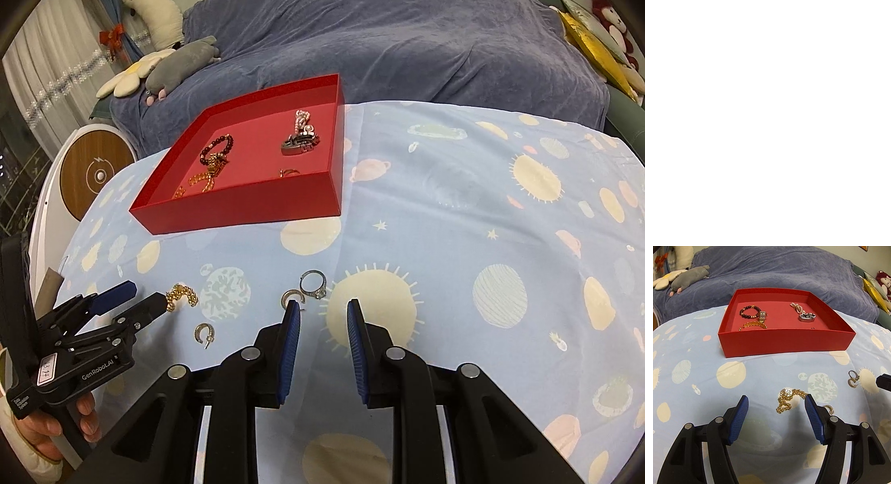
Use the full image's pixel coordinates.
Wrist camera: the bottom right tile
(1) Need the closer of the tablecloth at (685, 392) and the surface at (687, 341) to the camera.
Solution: Of the tablecloth at (685, 392) and the surface at (687, 341), the shallower in depth is the tablecloth at (685, 392).
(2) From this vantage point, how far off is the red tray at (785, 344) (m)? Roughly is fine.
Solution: The distance between the camera and the red tray at (785, 344) comes out to 0.17 m.
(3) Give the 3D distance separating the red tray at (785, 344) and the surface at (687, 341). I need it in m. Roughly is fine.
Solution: The distance from the red tray at (785, 344) to the surface at (687, 341) is 0.21 m.
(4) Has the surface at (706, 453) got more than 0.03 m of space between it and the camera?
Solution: Yes
